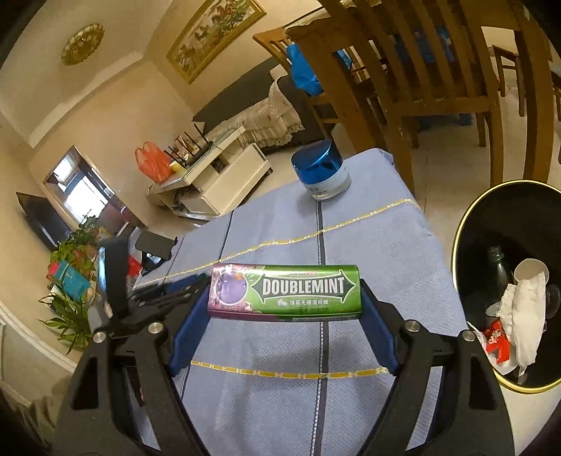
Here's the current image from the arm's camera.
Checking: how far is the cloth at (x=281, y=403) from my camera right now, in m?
about 0.130 m
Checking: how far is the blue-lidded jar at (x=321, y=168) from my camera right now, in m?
about 0.251 m
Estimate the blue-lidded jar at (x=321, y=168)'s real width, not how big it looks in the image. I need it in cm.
about 6.1 cm
